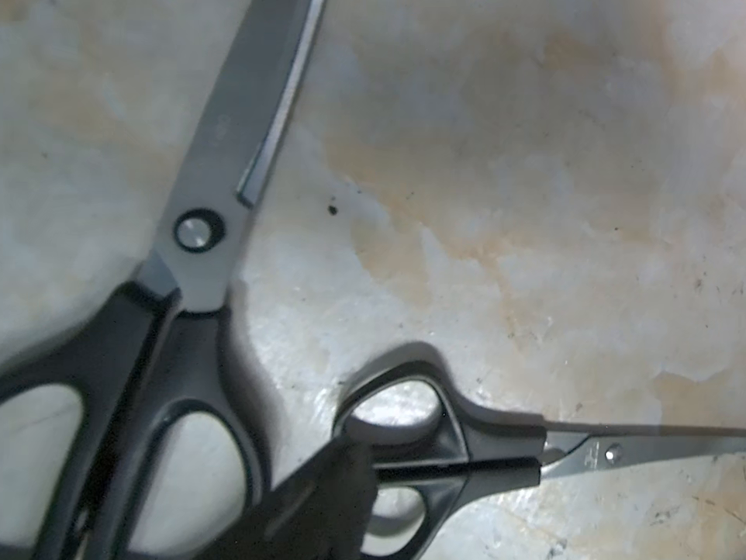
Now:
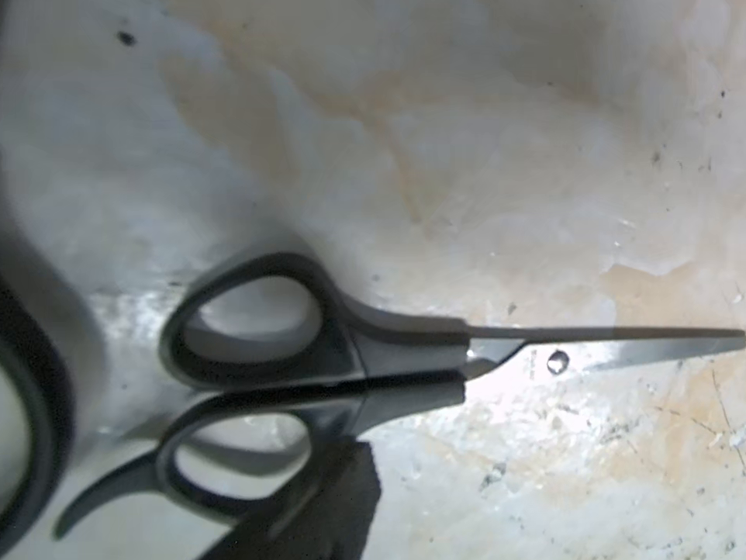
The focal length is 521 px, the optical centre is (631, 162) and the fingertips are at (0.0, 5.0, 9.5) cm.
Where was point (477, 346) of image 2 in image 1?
[551, 438]
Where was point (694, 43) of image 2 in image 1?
[730, 193]
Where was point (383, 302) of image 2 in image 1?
[483, 400]
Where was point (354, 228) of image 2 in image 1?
[467, 342]
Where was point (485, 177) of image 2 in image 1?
[564, 301]
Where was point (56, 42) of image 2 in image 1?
[290, 214]
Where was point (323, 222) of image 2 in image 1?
[446, 337]
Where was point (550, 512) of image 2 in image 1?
out of view
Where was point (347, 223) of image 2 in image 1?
[462, 338]
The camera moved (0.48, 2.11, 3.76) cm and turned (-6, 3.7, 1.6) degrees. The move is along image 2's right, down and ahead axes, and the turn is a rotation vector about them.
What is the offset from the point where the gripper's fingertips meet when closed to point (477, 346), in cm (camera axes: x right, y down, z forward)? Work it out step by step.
Match in image 1: (551, 438)
Lens distortion: small
Without the rotation = (551, 438) rotated by (6, -3.7, -1.6) degrees = (528, 377)
Disparity in x = 528 - 477 = 51 px
Pixels from centre = 528 - 631 = -103 px
Depth = (focal length · move right - pixels from centre · move ahead) / disparity = (521 · 0.48 - (-103) · 3.76) / 51 = (250.08 - (-387.28)) / 51 = 637.36 / 51 = 12.5 cm
Right of the camera ≈ -3.7 cm
Down from the camera ≈ 4.1 cm
Offset = (right, down, depth) - fingertips = (-3.7, 4.1, 12.5) - (0.0, 5.0, 9.5) = (-3.7, -0.9, 3.0) cm
Between the fingers? no
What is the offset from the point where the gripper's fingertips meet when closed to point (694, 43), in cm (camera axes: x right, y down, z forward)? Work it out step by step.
Match in image 1: (730, 193)
Lens distortion: small, but non-square pixels can throw off triangulation
Depth ≈ 14.4 cm
Right of the camera ≈ 1.7 cm
Down from the camera ≈ -3.1 cm
Offset = (right, down, depth) - fingertips = (1.7, -3.1, 14.4) - (0.0, 5.0, 9.5) = (1.7, -8.1, 4.9) cm
Between the fingers? no
